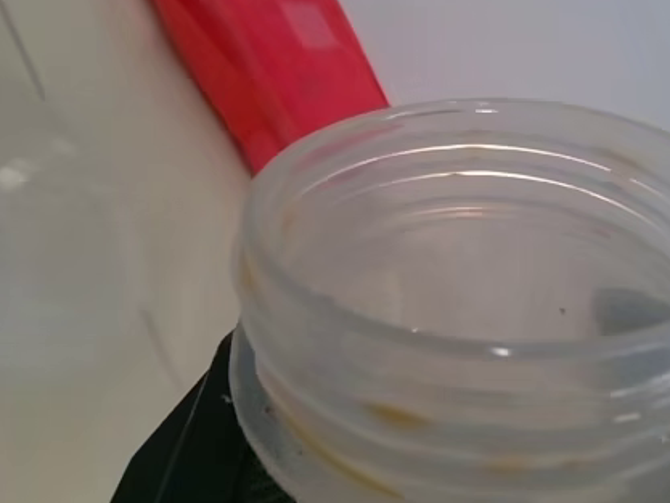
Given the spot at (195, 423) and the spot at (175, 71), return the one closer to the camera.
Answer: The spot at (195, 423).
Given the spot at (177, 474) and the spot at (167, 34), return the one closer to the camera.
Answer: The spot at (177, 474).
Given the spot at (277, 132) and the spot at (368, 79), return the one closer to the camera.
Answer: The spot at (277, 132).
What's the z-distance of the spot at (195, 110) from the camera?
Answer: ~18.7 inches.
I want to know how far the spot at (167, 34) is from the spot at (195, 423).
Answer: ~18.6 inches.
